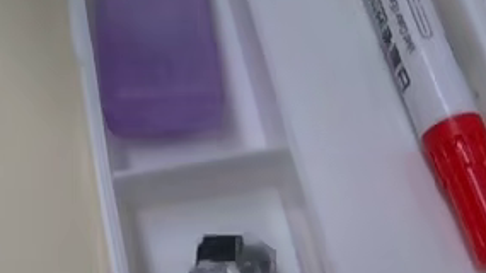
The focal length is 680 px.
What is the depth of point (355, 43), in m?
0.16
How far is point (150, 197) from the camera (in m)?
0.14
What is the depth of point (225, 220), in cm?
14.0
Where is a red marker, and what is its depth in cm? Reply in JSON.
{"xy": [433, 89], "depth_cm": 14.4}
